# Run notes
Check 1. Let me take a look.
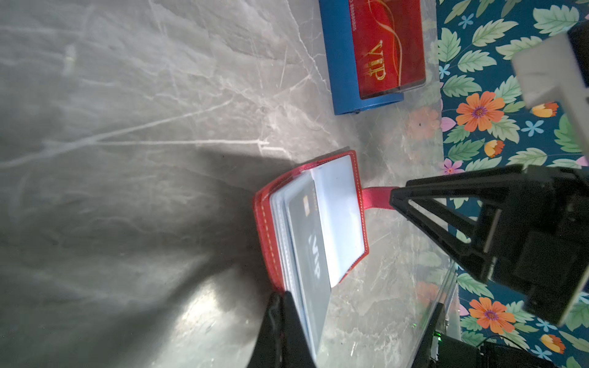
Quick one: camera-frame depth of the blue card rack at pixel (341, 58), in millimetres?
About 177 mm
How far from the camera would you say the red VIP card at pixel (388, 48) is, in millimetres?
About 170 mm
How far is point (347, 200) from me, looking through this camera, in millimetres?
About 191 mm
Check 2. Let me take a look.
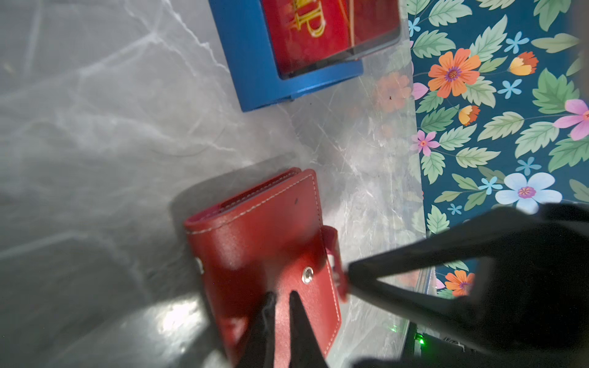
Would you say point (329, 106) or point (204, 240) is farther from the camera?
Point (329, 106)
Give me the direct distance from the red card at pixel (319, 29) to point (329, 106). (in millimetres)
About 76 mm
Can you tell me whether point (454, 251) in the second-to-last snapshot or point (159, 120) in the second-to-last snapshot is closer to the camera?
Point (159, 120) in the second-to-last snapshot
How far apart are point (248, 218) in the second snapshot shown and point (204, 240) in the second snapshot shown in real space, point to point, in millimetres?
About 18 mm
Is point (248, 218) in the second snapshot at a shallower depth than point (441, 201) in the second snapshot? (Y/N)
Y
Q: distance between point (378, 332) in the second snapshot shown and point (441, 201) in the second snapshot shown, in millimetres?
About 432 mm
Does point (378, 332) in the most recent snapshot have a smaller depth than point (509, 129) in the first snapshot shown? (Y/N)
Y
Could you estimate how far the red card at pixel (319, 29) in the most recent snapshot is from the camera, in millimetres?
About 87 mm
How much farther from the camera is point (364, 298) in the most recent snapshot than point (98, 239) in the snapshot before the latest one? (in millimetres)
25 mm
